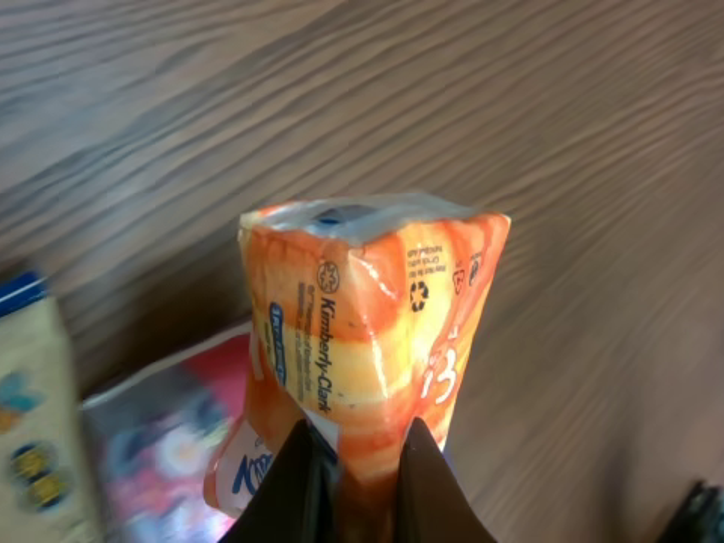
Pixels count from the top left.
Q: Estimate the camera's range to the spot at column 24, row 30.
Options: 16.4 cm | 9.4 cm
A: 16.4 cm
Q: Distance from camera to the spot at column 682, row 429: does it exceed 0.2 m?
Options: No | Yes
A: Yes
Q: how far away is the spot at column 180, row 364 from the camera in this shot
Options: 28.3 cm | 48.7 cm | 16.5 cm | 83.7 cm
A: 16.5 cm
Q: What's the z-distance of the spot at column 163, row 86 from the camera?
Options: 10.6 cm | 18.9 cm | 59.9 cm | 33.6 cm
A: 18.9 cm
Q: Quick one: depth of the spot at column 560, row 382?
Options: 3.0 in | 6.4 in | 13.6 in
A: 13.6 in
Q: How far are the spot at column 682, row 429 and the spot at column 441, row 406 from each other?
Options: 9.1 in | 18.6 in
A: 18.6 in
